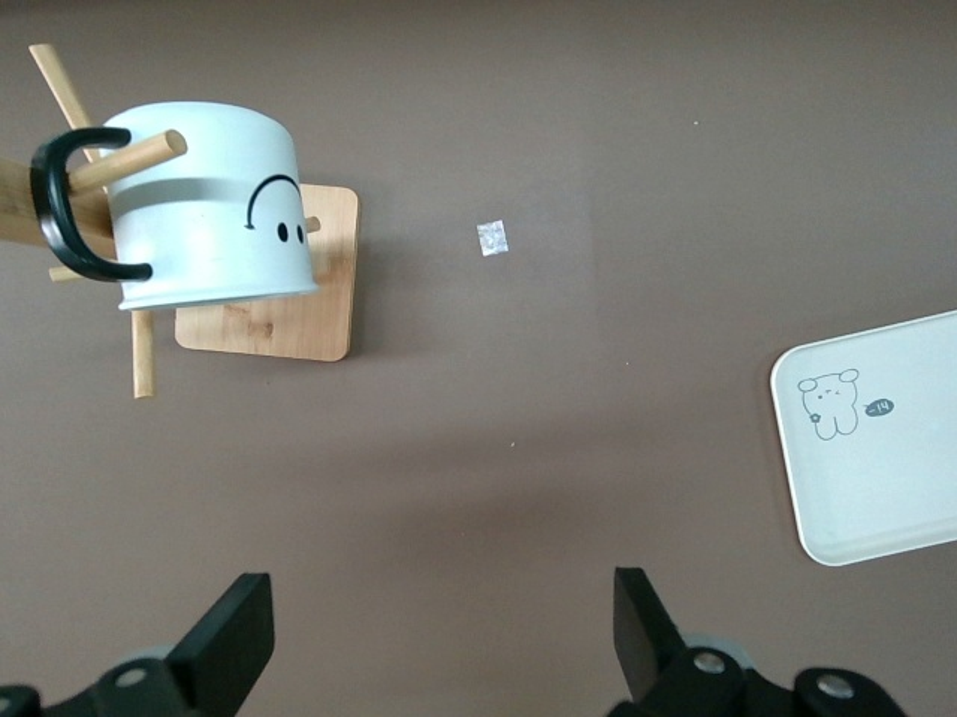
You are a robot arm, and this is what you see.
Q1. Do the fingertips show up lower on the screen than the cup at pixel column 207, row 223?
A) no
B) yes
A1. B

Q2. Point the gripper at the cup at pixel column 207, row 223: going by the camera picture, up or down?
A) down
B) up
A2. B

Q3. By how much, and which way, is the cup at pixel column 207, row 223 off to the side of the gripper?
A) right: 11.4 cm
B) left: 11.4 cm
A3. B

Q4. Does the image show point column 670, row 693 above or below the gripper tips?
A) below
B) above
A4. A

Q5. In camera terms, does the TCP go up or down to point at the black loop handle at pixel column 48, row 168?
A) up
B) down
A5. A

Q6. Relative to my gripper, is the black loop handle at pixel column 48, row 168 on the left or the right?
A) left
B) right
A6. A

